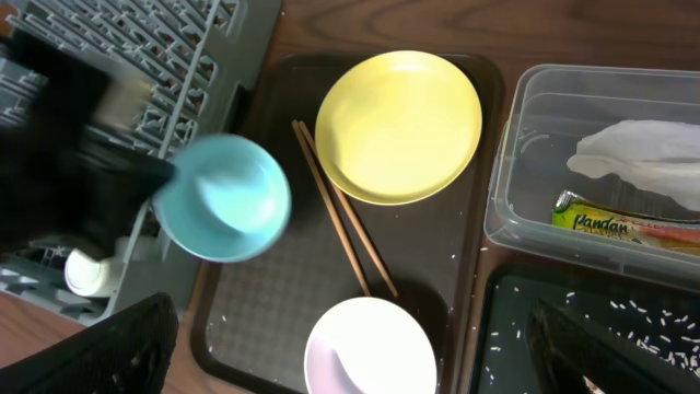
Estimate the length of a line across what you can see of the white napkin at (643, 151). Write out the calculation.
Actual size ≈ 5.6 cm
Endpoints: (633, 185), (654, 120)
Size in the image = √((654 − 633)² + (185 − 120)²) = 68 px
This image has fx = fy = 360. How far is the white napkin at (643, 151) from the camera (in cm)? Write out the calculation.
Depth = focal length × actual size ÷ size in the image = 360 × 5.6 ÷ 68 = 29.6 cm
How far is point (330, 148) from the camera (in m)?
0.422
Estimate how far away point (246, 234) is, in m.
0.353
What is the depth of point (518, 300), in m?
0.328
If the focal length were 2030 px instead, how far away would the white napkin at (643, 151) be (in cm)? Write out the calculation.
Depth = focal length × actual size ÷ size in the image = 2030 × 5.6 ÷ 68 = 167.2 cm
